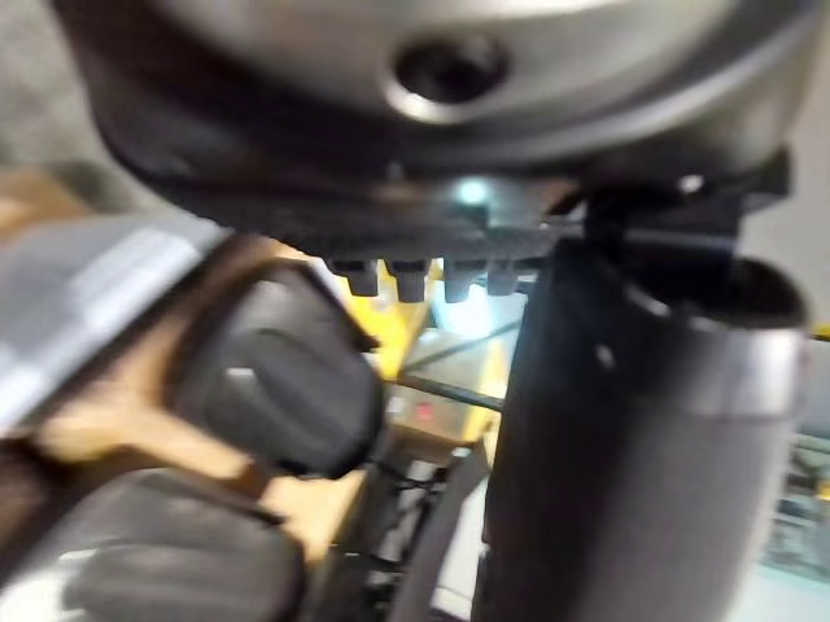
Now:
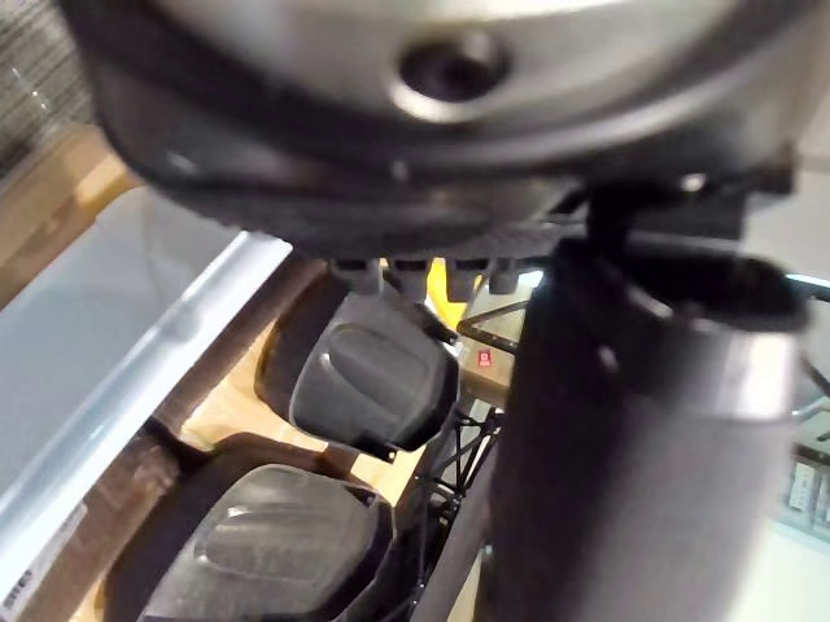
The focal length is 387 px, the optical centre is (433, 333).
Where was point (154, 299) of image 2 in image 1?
[46, 305]
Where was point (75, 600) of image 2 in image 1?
out of view
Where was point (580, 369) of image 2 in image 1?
on the gripper
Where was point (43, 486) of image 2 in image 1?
out of view
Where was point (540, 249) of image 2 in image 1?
on the gripper
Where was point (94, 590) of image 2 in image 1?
out of view
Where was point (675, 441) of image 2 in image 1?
on the gripper
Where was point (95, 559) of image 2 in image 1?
out of view
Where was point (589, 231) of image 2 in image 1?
on the gripper
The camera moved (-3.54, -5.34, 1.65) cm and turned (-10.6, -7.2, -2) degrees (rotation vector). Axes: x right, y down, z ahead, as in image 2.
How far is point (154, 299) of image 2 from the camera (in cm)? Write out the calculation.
Match in image 1: (46, 305)
Lens distortion: small
Without the rotation = (46, 305) rotated by (10.6, 7.2, 2) degrees = (125, 226)
Parallax in y = 226 - 299 = -73 px
Pixels from centre = 226 - 333 = -107 px
Depth = (focal length * move down - pixels from centre * move ahead) / parallax = (387 * (-5.34) - (-107) * 1.65) / (-73) = (-2066.58 - (-176.55)) / (-73) = -1890.03 / (-73) = 25.9 cm
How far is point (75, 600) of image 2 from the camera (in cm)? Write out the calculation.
Match in image 1: out of view, so can't triangulate
Estimated depth ~ 24.7 cm
